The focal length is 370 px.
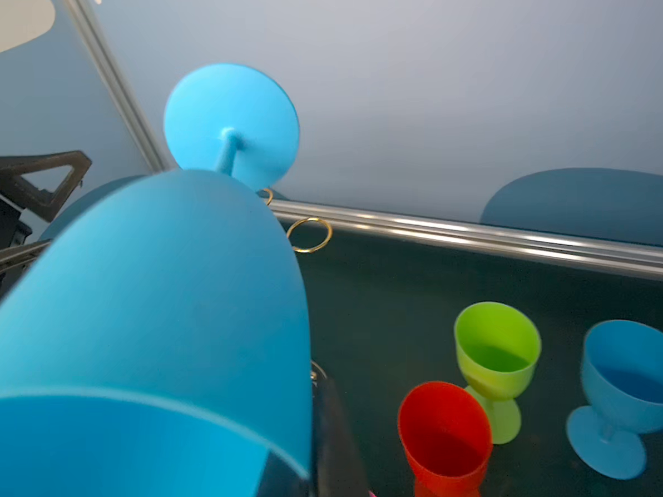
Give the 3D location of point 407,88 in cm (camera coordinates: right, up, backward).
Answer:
(12.1, 24.1, -58.2)

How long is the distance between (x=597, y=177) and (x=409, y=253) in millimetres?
323

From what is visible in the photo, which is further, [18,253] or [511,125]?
[511,125]

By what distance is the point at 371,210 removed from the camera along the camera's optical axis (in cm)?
79.5

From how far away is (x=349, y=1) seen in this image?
20.29 inches

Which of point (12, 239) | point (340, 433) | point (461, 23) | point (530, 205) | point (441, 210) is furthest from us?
point (441, 210)

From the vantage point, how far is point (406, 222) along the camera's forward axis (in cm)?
72.5

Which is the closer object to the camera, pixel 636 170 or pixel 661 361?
pixel 661 361

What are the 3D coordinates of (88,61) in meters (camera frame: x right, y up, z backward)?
(-0.542, 0.388, -0.746)

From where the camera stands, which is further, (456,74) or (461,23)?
(456,74)

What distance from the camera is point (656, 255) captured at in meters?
0.585

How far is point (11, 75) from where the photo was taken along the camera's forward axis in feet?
2.066

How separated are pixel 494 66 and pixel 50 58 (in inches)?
32.68

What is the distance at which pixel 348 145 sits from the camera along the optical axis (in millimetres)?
701

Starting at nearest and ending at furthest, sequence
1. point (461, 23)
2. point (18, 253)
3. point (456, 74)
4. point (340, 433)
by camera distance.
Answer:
point (340, 433) < point (18, 253) < point (461, 23) < point (456, 74)

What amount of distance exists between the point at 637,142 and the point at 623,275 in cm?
21.6

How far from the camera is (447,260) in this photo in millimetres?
740

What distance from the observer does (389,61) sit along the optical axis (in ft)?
1.844

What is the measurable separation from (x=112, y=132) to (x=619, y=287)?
1043 millimetres

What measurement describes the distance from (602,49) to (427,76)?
8.39 inches

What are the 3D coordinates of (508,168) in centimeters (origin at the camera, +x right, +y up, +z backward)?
(28.7, 12.6, -62.5)

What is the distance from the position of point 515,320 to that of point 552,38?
33.6 cm

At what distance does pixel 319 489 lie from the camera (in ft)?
0.238
